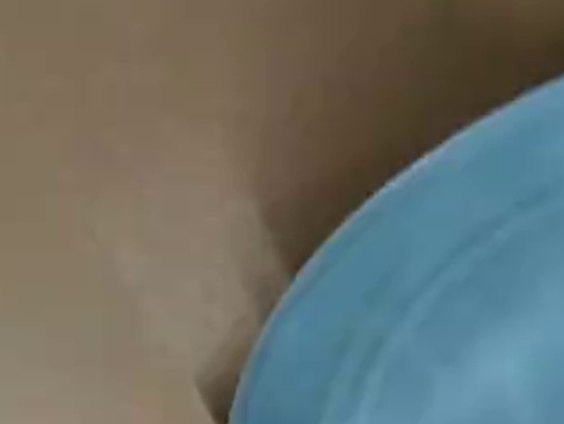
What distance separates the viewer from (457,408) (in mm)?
138

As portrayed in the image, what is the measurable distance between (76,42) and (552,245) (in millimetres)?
96

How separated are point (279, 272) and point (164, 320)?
0.105 feet

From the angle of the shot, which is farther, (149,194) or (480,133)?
(149,194)

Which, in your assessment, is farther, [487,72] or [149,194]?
[149,194]

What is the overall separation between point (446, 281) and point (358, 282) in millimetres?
16

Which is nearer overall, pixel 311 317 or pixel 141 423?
pixel 311 317

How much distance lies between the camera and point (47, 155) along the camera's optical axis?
14.8 cm

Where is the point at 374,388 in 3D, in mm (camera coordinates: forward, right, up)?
(139, 19, -36)

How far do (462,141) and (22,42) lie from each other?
0.088 metres

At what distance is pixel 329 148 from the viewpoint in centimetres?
12.5

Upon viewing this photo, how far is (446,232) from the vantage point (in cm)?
12.0

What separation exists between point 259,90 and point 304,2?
0.055ft

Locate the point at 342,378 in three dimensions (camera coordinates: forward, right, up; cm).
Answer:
(13.6, 1.2, -3.3)

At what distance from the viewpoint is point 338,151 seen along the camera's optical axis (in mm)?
125

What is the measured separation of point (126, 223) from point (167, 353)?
0.103ft

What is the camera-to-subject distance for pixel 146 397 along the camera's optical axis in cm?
16.4

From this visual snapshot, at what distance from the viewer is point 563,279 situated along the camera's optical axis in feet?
0.399

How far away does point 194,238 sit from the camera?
0.462 feet

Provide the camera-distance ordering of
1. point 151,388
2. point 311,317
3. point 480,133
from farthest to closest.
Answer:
point 151,388 → point 311,317 → point 480,133

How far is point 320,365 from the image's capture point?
13.4 cm

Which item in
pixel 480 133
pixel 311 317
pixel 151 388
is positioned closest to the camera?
pixel 480 133

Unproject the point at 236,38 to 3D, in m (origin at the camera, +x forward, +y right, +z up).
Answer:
(0.123, -0.008, 0.029)
